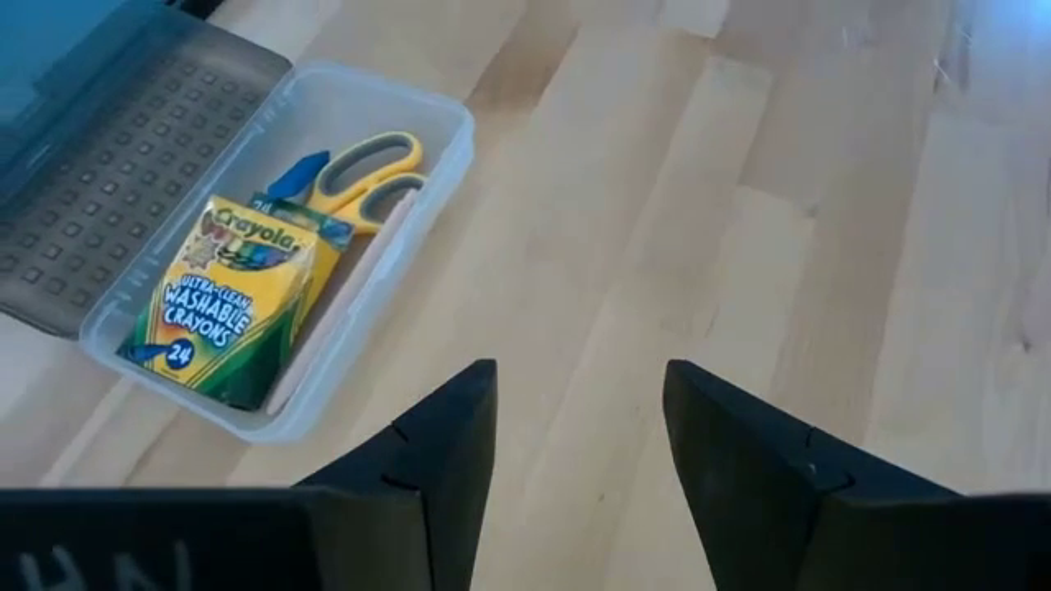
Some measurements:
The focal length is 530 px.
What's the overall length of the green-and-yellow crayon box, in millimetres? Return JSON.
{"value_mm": 119}
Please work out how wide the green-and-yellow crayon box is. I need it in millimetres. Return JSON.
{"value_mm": 76}
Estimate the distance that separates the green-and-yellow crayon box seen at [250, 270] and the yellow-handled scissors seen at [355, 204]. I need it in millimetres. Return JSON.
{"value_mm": 74}
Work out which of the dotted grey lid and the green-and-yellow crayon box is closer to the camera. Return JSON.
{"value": "green-and-yellow crayon box"}
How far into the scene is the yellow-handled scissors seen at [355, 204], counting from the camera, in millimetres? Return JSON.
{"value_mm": 323}
